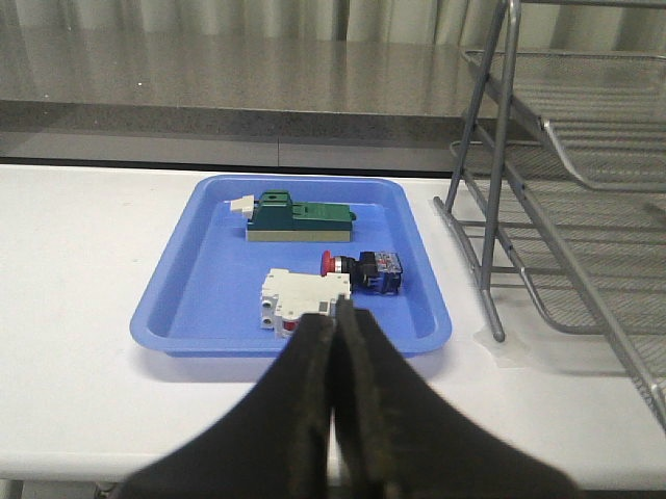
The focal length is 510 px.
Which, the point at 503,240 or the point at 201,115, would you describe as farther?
the point at 201,115

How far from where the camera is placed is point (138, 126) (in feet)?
2.377

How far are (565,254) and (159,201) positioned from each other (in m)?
0.500

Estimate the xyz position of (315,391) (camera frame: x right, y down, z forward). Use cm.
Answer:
(-0.3, 2.8, 8.5)

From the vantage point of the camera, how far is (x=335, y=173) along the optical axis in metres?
0.772

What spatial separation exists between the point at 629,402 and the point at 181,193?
54.8 centimetres

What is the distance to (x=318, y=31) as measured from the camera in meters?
1.172

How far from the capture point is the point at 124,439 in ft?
1.161

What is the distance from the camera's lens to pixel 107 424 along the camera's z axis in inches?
14.31

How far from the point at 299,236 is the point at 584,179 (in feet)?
1.005

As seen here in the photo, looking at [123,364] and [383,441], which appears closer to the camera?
[383,441]

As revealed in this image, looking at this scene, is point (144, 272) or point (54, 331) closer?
point (54, 331)

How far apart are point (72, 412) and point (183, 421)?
82 mm

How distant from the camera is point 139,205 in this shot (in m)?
0.650

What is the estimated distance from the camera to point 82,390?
39.0cm

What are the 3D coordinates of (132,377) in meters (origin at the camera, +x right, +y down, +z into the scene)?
(-0.157, 0.118, 0.402)

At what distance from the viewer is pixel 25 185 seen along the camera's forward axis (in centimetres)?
68.6
